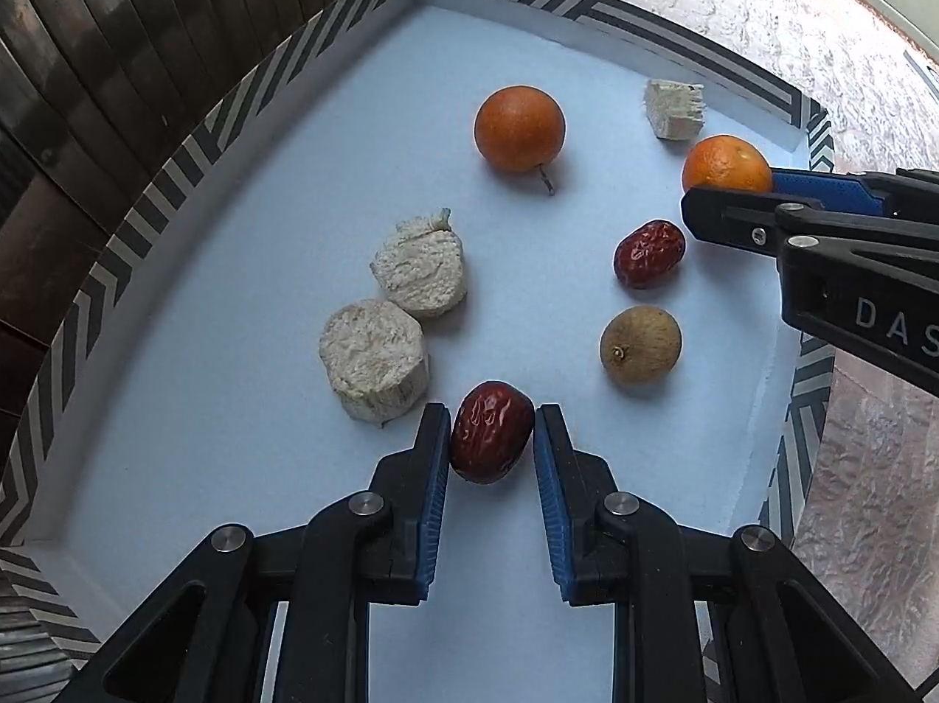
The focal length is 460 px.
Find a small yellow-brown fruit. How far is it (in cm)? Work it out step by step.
Pixel: (640, 340)
Endpoints: (640, 305), (640, 383)
Size in pixels = 383 − 305 = 78 px
True size ≈ 2.3 cm
Depth = focal length × true size / size in pixels = 460 × 2.3 / 78 = 13.6 cm
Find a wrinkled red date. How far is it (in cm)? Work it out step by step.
Pixel: (493, 427)
Endpoints: (466, 478), (512, 386)
Size in pixels = √((512 − 466)² + (478 − 386)²) = 103 px
True size ≈ 2.8 cm
Depth = focal length × true size / size in pixels = 460 × 2.8 / 103 = 12.5 cm
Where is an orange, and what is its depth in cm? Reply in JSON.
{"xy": [718, 161], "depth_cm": 13.3}
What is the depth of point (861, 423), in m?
0.141
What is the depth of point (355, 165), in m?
0.167
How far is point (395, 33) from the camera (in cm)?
19.8
